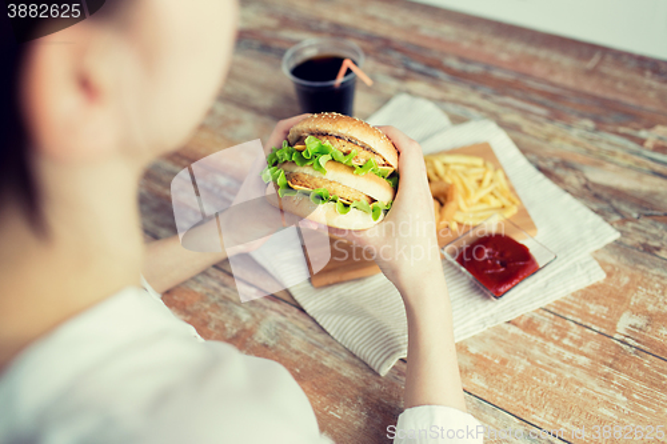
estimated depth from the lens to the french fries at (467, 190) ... 58 cm
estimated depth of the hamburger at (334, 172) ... 47 cm
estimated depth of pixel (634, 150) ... 64 cm
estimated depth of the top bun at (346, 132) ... 48 cm
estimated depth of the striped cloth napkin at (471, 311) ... 50 cm
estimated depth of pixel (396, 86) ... 75 cm
